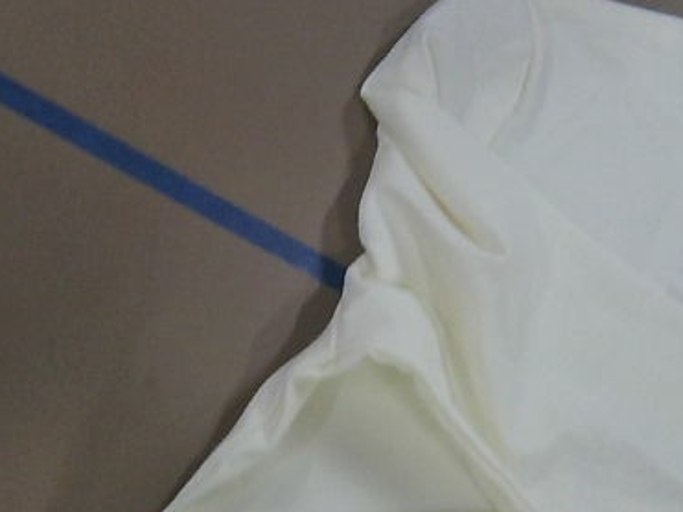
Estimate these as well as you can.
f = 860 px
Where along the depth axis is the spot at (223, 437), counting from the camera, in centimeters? Roughly 28.9 centimeters from the viewpoint.
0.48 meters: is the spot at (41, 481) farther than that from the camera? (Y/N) N
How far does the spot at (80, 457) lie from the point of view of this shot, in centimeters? 27.1 centimeters.
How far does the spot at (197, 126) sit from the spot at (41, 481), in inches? Best guess: 5.5 inches.
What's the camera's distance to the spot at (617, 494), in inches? Roughly 13.2 inches from the viewpoint.
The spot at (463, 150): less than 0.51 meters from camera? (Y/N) Y
